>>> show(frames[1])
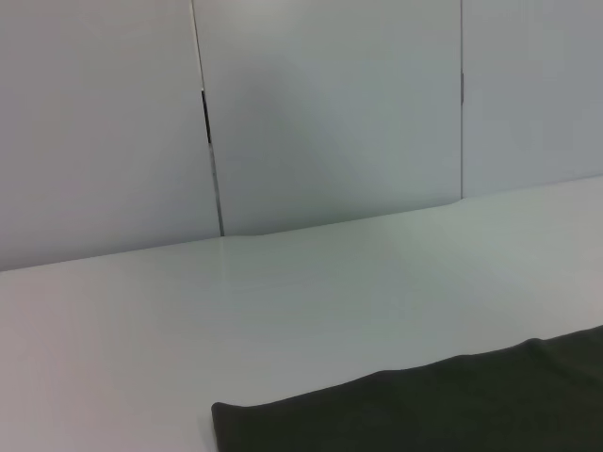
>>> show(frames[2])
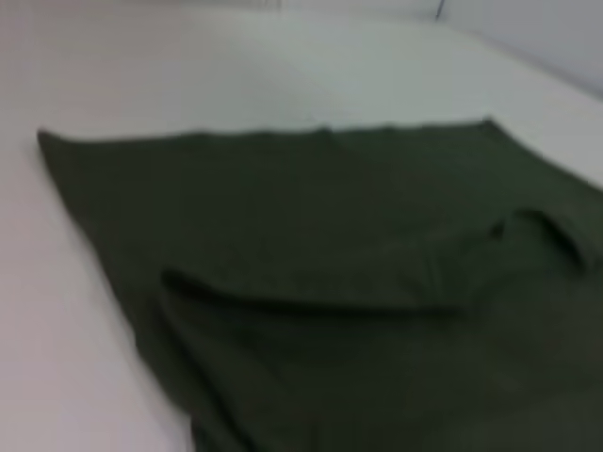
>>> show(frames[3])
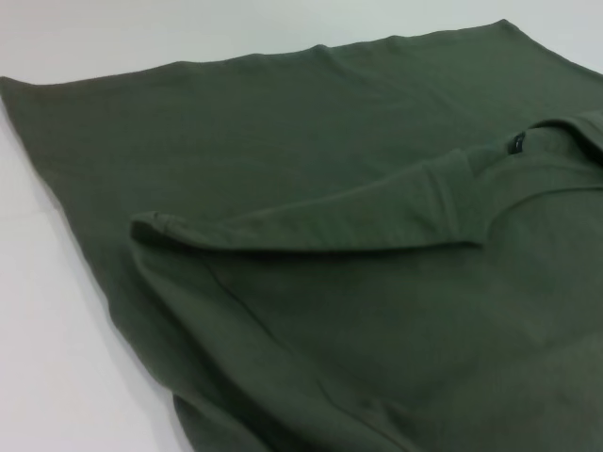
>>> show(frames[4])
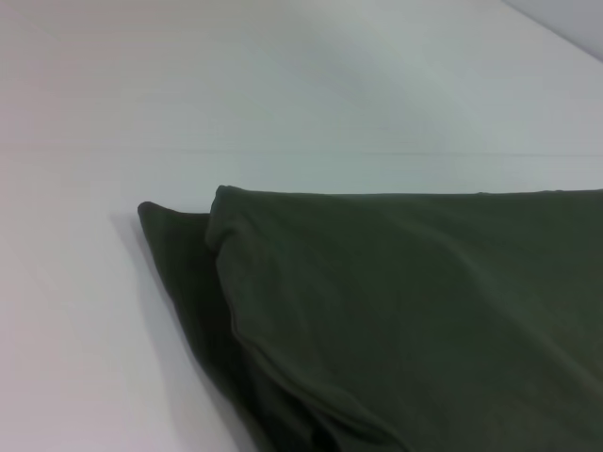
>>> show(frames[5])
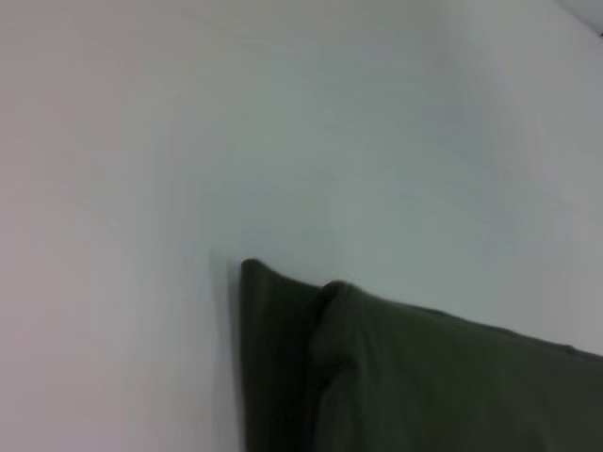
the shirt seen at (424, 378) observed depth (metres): 0.287
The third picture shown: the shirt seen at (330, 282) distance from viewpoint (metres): 0.299
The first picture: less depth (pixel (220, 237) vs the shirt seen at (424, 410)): shirt seen at (424, 410)
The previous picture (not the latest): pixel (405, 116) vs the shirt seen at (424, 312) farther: pixel (405, 116)
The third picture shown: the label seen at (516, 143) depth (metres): 0.420
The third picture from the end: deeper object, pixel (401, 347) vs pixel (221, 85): pixel (221, 85)
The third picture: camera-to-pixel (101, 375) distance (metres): 0.243
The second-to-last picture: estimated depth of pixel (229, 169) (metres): 0.384
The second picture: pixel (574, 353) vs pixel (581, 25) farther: pixel (581, 25)
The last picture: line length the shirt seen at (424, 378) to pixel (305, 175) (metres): 0.133
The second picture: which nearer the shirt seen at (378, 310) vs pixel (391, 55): shirt seen at (378, 310)
